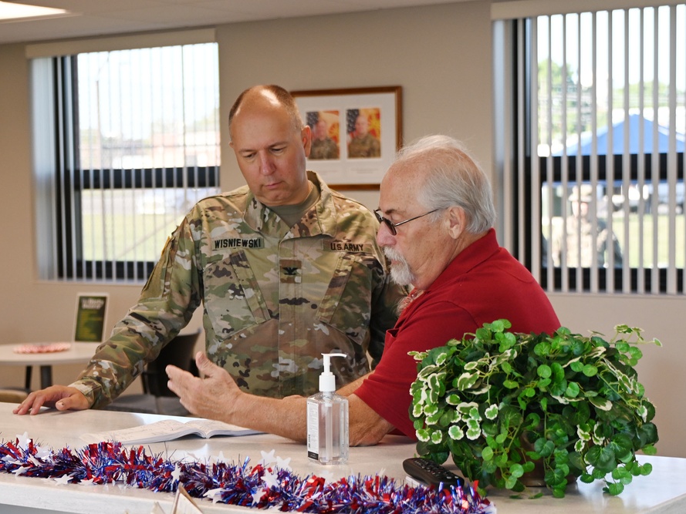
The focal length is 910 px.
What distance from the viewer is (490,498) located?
5.29ft

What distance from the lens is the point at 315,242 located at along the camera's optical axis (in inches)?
119

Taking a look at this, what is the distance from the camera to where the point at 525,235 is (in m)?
6.54

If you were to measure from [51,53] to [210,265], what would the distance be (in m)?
5.47

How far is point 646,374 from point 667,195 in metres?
1.20

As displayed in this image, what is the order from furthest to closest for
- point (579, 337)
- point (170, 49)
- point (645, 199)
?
point (170, 49) > point (645, 199) > point (579, 337)

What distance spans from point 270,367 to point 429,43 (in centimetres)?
414

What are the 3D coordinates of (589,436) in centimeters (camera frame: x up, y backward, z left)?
(-31, -155, -42)

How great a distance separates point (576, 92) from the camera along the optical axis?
20.7 ft

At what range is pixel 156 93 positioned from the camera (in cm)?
771

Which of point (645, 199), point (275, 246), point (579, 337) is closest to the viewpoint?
point (579, 337)

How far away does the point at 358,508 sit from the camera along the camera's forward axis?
1.50 m

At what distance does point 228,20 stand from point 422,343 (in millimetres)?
5497

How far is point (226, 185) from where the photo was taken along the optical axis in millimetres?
7235

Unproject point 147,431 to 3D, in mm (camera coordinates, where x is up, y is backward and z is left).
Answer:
(-420, -2184, 469)

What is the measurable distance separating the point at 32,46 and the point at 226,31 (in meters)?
1.89

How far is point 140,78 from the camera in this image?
775 cm

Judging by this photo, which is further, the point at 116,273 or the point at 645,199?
the point at 116,273

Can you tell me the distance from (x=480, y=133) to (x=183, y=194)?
2.63 m

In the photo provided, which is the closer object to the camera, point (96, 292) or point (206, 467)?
point (206, 467)

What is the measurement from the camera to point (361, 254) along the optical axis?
3020 millimetres

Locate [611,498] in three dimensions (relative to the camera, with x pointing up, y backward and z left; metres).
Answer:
(-0.43, -1.62, -0.48)

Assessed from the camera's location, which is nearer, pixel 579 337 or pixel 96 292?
pixel 579 337
